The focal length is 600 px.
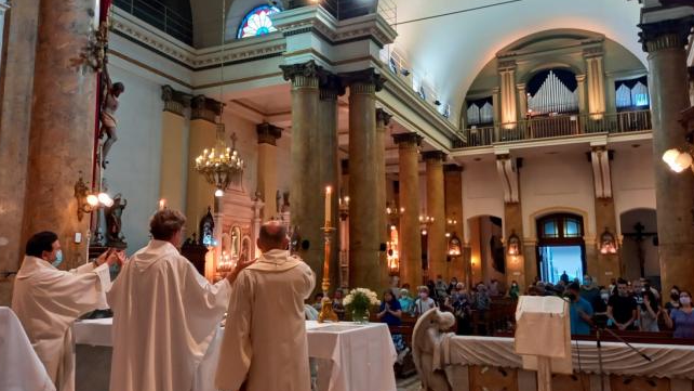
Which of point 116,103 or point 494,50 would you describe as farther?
point 494,50

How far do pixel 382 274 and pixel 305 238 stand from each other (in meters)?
2.66

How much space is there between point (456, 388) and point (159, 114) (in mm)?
11471

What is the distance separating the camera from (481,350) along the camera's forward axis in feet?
20.8

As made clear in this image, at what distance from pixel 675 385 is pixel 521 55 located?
2047 cm

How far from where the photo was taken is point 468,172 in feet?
84.7

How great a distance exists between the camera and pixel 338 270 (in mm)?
14381

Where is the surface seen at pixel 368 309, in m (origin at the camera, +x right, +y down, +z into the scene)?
(0.20, 1.06, 5.67)

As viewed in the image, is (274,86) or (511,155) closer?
(274,86)

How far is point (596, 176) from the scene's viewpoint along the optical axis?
74.8 feet

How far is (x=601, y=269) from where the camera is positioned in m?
22.6

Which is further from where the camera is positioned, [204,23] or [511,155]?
[511,155]

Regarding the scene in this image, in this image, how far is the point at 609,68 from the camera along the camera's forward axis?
23156mm

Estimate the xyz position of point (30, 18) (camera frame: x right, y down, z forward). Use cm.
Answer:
(-367, -204, 688)

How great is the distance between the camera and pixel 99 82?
25.3 ft

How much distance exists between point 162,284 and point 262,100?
14.5m

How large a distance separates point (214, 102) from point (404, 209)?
20.9ft

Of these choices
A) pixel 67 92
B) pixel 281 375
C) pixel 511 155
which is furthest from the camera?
pixel 511 155

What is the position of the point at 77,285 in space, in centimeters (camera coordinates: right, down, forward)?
(-190, 63, 421)

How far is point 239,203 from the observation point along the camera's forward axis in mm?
17548

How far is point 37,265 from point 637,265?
1037 inches

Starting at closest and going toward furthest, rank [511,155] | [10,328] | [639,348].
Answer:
[10,328] → [639,348] → [511,155]

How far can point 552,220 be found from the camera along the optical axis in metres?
24.7
